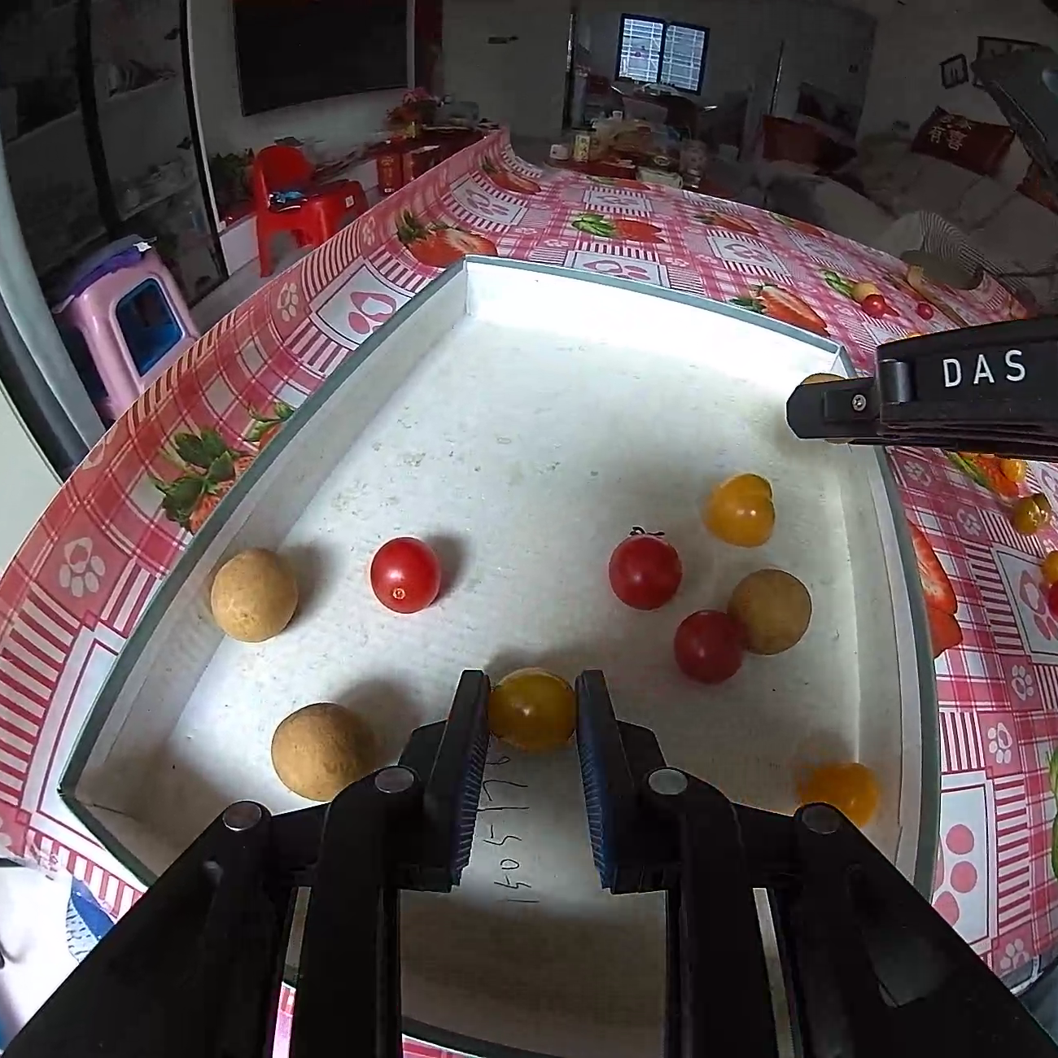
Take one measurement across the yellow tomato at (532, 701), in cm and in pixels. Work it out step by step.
Physical span ≈ 2.0 cm
Opposite edges: (532, 667), (532, 752)
Apparent span = 752 - 667 = 85 px
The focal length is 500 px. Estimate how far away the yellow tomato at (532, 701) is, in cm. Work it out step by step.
Distance = focal length × physical span / apparent span = 500 × 2.0 / 85 = 11.8 cm
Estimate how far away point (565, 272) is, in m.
0.228
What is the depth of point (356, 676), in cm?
13.1
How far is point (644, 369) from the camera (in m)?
0.229
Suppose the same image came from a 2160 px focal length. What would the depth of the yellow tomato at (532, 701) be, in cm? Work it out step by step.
Distance = focal length × physical span / apparent span = 2160 × 2.0 / 85 = 50.8 cm
